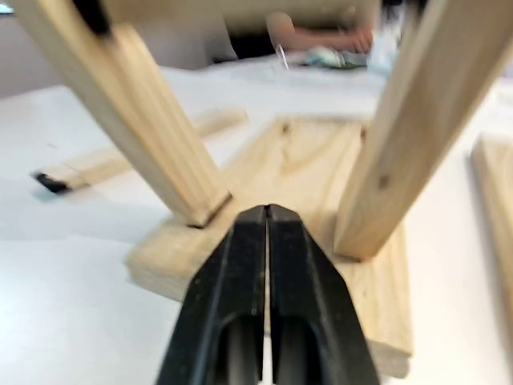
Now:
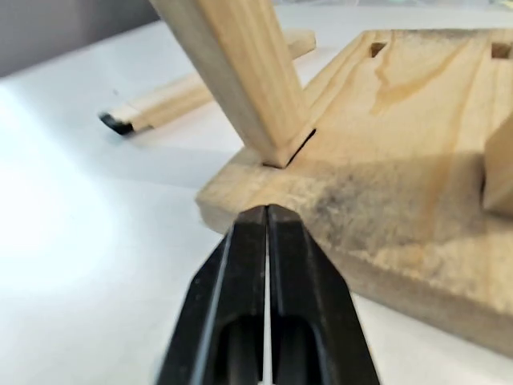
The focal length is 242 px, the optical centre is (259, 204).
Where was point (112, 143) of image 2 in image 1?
[44, 201]
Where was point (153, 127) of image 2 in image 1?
[90, 184]
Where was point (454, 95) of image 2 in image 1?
[332, 166]
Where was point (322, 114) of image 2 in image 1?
[239, 179]
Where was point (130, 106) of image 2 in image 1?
[67, 166]
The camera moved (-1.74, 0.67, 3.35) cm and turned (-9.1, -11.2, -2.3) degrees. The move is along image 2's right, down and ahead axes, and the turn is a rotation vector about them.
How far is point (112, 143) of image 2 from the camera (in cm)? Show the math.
Match in image 1: (44, 201)
Lens distortion: small
With the camera's turn undone = (44, 201) rotated by (9.1, 11.2, 2.3) degrees = (115, 158)
Shift in y = 158 - 143 = 15 px
Pixels from centre = 158 - 204 = -46 px
Depth = (focal length × move down - pixels from centre × move ahead) / shift = (242 × 0.67 - (-46) × 3.35) / 15 = (162.14 - (-154.1)) / 15 = 316.24 / 15 = 21.1 cm
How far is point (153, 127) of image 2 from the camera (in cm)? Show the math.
Match in image 1: (90, 184)
Lens distortion: small
With the camera's turn undone = (90, 184) rotated by (9.1, 11.2, 2.3) degrees = (151, 143)
Shift in y = 143 - 127 = 16 px
Pixels from centre = 143 - 204 = -61 px
Depth = (focal length × move down - pixels from centre × move ahead) / shift = (242 × 0.67 - (-61) × 3.35) / 16 = (162.14 - (-204.35)) / 16 = 366.49 / 16 = 22.9 cm
